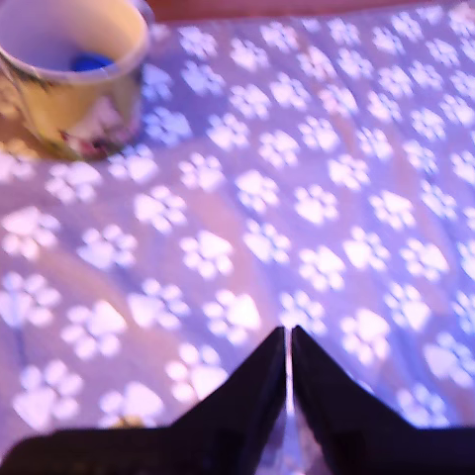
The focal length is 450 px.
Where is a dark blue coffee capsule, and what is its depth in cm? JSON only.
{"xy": [92, 62], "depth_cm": 29.6}
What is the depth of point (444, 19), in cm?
46.3
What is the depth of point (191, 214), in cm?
29.4
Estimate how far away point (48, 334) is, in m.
0.240
